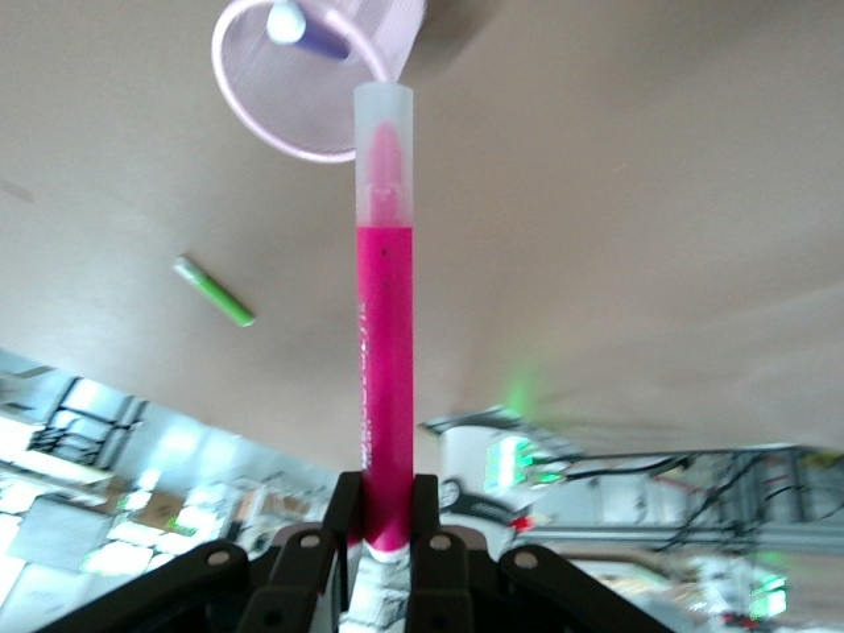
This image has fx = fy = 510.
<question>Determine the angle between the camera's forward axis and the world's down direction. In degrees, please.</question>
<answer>about 59°</answer>
